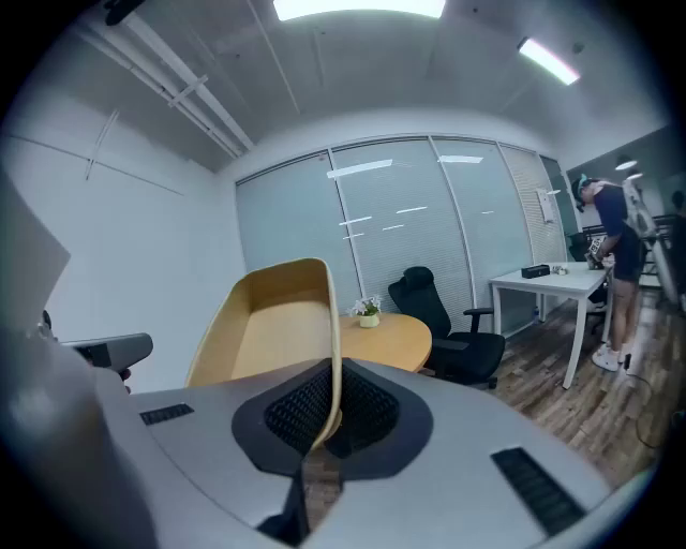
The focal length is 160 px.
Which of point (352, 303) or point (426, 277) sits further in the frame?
point (352, 303)

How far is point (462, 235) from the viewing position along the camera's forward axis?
3.634 feet

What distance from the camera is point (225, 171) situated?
1.11 m

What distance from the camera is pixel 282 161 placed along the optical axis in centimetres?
108.5

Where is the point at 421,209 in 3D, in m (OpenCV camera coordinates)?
(0.592, -0.514, 1.111)

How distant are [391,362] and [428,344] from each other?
0.524 ft

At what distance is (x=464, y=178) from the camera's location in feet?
3.49

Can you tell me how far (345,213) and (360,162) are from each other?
1.460 ft

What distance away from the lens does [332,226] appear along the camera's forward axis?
1.15 m

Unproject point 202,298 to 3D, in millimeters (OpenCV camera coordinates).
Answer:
(-916, 140, 843)

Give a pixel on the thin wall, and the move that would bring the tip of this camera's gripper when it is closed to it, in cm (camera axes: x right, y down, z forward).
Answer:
(337, 372), offset (0.2, 1.0, -0.9)

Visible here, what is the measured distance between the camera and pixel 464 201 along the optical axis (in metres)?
1.08

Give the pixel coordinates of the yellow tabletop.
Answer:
(393, 335)

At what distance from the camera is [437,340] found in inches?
26.37

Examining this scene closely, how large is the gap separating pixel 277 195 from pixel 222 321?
4.202 feet

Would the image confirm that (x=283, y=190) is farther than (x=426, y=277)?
Yes

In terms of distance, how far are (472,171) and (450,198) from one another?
1.349ft

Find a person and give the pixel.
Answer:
(613, 257)

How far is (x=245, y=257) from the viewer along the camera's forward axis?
3.883 ft
